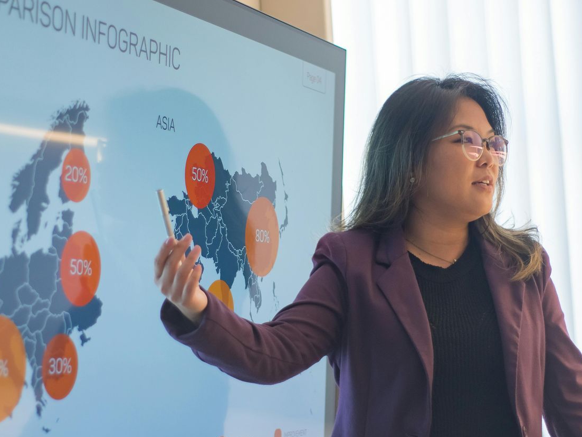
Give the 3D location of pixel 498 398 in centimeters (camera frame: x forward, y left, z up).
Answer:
(146, -36, -31)

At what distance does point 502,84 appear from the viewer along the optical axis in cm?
313

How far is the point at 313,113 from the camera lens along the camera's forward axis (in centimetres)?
208

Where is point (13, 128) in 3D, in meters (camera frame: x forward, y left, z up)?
(1.35, 0.44, 0.14)

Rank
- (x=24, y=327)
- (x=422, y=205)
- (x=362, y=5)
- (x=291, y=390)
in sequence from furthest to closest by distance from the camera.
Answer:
1. (x=362, y=5)
2. (x=291, y=390)
3. (x=422, y=205)
4. (x=24, y=327)

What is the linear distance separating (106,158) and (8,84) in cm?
23

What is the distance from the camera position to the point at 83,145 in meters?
1.47

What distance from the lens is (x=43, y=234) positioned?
54.9 inches

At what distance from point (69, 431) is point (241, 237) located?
590mm

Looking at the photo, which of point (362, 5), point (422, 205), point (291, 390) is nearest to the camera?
point (422, 205)

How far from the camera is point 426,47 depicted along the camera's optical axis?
120 inches

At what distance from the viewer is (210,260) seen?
1747 millimetres

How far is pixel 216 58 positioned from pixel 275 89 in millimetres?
221

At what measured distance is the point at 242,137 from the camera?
1847 mm

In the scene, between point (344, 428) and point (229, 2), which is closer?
point (344, 428)

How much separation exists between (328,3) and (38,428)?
57.9 inches

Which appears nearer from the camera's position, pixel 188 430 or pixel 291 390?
pixel 188 430

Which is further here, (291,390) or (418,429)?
(291,390)

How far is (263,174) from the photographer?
1912 millimetres

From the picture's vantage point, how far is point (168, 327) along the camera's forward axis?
124 cm

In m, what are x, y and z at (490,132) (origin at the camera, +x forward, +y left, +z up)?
(1.62, -0.38, 0.16)

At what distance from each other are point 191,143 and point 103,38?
11.2 inches

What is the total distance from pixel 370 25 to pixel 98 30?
5.23 feet
